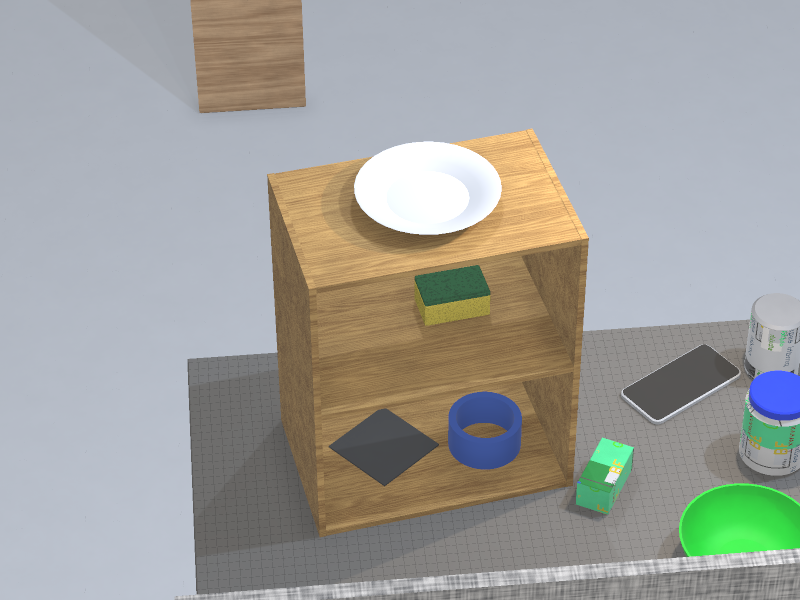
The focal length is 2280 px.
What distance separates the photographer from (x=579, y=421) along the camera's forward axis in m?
3.031

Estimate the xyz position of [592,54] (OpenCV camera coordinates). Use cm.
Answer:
(43.8, -55.8, 517.4)

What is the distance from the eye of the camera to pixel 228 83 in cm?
496.7

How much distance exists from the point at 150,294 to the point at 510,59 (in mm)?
1094

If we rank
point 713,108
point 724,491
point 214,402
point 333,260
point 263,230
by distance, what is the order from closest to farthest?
point 333,260, point 724,491, point 214,402, point 263,230, point 713,108

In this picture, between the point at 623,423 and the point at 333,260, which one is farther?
the point at 623,423

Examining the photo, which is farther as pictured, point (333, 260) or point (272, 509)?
point (272, 509)

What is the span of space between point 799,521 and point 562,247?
49.4cm

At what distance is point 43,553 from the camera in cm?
405.8

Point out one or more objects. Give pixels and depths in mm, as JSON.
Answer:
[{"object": "sponge", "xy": [452, 295], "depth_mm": 2840}, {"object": "box", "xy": [604, 476], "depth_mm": 2898}]

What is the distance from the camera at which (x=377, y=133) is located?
4.961 m

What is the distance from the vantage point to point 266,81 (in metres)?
4.974

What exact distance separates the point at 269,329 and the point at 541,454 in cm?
158.9

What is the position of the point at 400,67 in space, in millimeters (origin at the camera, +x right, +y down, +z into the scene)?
(1, -525, 5141)

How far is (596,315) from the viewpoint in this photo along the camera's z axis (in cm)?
451.9

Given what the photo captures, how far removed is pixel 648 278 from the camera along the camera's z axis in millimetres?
4600

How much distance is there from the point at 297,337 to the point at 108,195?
6.981 ft

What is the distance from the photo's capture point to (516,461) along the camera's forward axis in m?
2.965
